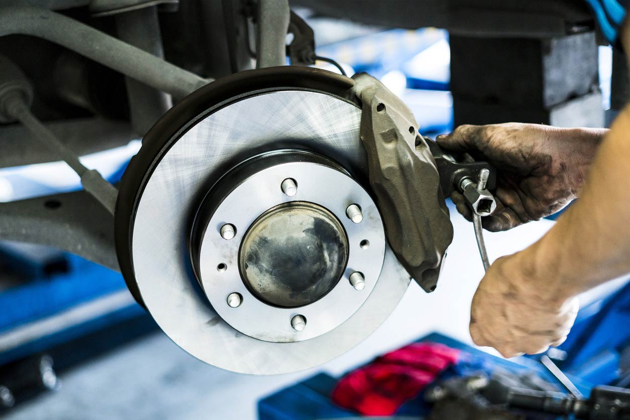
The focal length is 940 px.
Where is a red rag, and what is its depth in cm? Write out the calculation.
Position in the image: (392, 378)
Endpoints: (337, 404), (458, 350)
Size in pixels = √((458 − 337)² + (404 − 350)²) = 133 px
Real size ≈ 17.0 cm
Depth = focal length × real size ÷ size in pixels = 940 × 17.0 ÷ 133 = 120.2 cm
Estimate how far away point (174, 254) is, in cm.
61.6
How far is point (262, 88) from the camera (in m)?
0.594
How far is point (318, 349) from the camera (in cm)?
65.8
